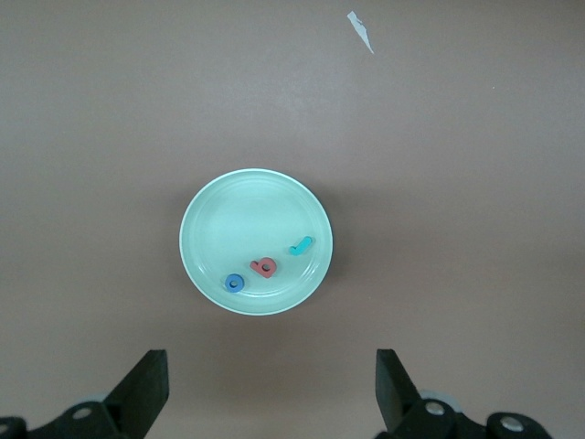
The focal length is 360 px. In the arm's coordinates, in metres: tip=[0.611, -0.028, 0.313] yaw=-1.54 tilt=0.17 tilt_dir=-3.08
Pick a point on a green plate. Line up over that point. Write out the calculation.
Green plate: at (219, 210)
Spot straight below the gripper: (285, 209)
Error right in the picture ≈ -0.087 m
Error up in the picture ≈ 0.001 m
Picture right, in the arm's axes = (cos(yaw), sin(yaw)) = (cos(-1.54), sin(-1.54)) = (0.031, -1.000)
Picture up, in the arm's axes = (-sin(yaw), cos(yaw)) = (1.000, 0.031)
Move = error right · picture right + error up · picture up = -0.087 · (0.031, -1.000) + 0.001 · (1.000, 0.031) = (-0.002, 0.087) m
Target = tip + move = (0.611, -0.028) + (-0.002, 0.087) = (0.609, 0.059) m
Distance to move = √((-0.002)² + 0.087²) = 0.087 m
Lined up before the move (within 0.02 m)? 0.087 ≥ 0.02, so no
